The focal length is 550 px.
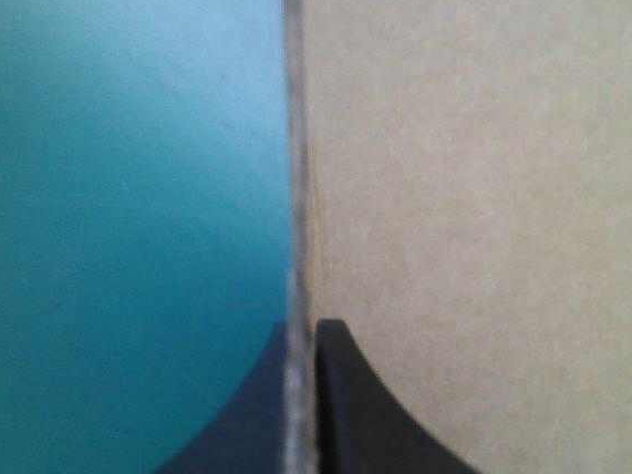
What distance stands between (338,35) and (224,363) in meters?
0.169

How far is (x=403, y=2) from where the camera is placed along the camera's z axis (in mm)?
258

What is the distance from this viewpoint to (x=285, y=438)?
74 millimetres

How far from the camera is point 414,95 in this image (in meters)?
0.256

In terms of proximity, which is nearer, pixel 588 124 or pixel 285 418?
pixel 285 418

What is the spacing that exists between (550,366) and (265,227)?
0.467 ft

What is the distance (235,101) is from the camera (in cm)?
27.2

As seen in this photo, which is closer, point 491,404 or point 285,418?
point 285,418

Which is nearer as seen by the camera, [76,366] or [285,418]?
[285,418]

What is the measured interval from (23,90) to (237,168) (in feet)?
0.420

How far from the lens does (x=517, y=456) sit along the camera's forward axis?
24.3 cm

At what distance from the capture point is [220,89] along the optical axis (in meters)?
0.274

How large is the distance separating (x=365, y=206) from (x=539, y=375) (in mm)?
106

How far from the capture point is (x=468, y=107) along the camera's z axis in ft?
0.825

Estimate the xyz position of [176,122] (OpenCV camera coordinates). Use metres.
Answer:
(-0.071, -0.059, 0.278)

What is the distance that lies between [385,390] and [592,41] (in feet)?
0.719

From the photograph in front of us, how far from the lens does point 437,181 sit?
9.97 inches

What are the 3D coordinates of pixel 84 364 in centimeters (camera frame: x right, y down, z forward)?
(-11.9, 6.5, 28.4)

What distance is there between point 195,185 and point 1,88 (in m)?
0.124

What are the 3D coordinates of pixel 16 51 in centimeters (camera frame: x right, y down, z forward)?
(-16.3, -10.1, 29.6)

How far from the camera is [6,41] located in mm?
297
